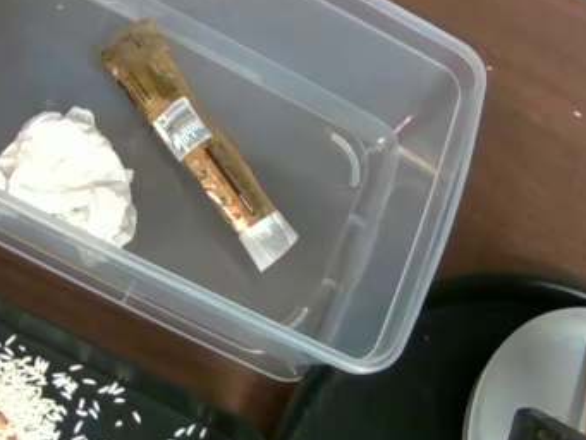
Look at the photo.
the spot at pixel <55, 339> vs the spot at pixel <124, 267> farther:
the spot at pixel <55, 339>
front-most of the spot at pixel <390, 397>, the spot at pixel <506, 55>:
the spot at pixel <390, 397>
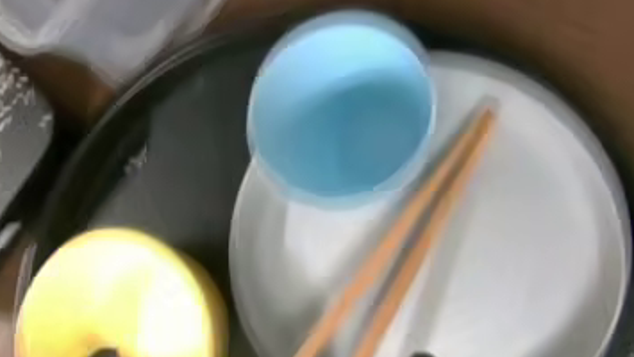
the spot at pixel <381, 41> vs the spot at pixel <400, 241> farther:
the spot at pixel <400, 241>
front-most of the spot at pixel <79, 132>, the spot at pixel <593, 74>:
the spot at pixel <593, 74>
